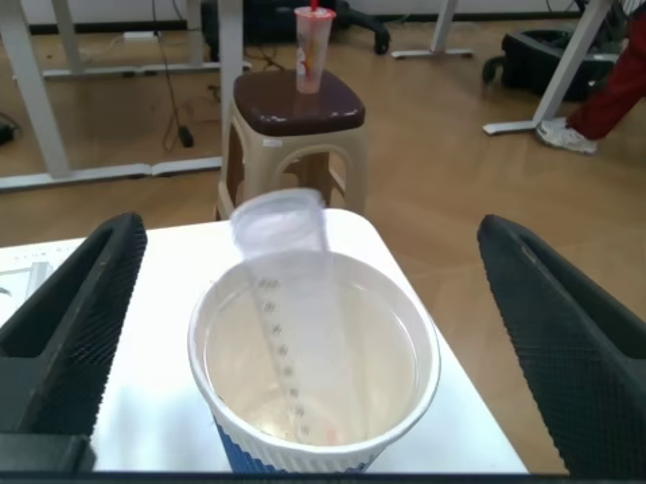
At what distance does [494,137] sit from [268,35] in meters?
1.48

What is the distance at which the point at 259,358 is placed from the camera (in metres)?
0.13

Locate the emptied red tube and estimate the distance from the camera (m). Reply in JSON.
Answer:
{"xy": [281, 268], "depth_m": 0.153}

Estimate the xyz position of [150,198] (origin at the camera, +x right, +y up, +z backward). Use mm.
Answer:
(-584, 147, -1423)

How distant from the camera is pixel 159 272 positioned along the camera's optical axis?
0.26m

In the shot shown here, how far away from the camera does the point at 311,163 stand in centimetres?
126.3

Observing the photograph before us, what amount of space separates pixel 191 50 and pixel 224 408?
239.7 cm

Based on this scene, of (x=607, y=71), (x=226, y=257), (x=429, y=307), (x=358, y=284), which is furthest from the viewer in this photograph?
(x=607, y=71)

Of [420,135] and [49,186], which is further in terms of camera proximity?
[420,135]

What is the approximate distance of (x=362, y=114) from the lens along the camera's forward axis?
3.357 feet

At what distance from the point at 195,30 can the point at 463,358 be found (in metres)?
1.94

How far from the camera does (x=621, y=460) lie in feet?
0.28

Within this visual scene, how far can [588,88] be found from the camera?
2364mm

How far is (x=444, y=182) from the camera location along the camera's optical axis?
1.71 meters

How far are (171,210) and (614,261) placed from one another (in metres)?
1.44

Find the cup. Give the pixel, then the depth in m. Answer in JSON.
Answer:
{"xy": [417, 335], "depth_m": 0.143}

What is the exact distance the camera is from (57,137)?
4.275 feet

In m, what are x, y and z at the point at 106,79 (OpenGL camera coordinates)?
(-1.057, 0.795, -2.043)

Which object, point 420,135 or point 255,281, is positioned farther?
point 420,135
